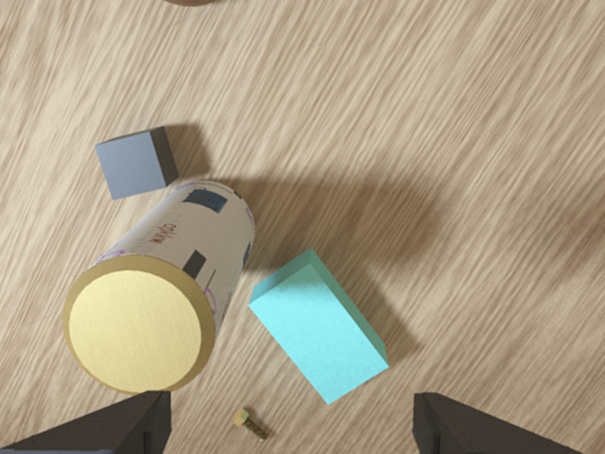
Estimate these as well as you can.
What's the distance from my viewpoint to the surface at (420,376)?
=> 35.9 centimeters
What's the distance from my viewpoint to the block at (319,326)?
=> 32.4 centimeters
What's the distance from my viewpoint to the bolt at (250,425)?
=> 36.4 centimeters
